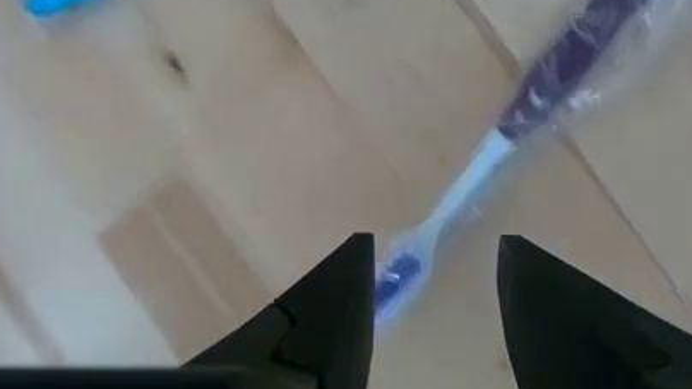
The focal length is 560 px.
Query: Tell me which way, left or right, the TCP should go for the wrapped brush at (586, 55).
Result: right
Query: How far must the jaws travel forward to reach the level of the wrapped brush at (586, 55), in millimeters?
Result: 43
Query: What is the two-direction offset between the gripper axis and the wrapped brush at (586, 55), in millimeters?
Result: right 40, up 32
